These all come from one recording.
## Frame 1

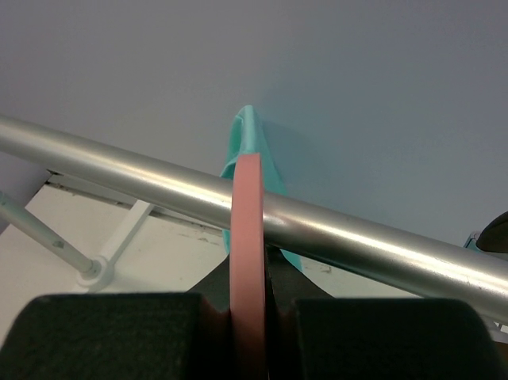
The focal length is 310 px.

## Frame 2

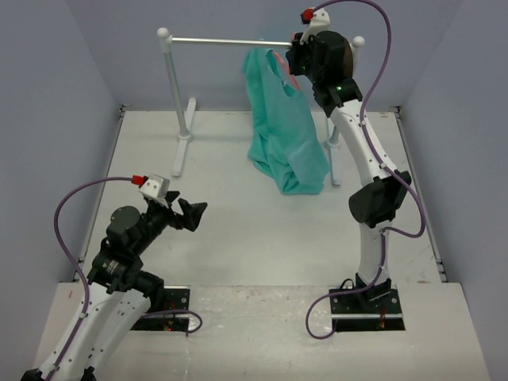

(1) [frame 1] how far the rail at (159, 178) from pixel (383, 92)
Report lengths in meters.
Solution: 0.234m
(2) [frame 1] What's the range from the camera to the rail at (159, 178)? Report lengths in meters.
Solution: 0.137m
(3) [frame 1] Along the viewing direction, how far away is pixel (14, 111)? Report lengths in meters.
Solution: 0.569m
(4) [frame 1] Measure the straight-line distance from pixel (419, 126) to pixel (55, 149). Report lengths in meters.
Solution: 0.300m
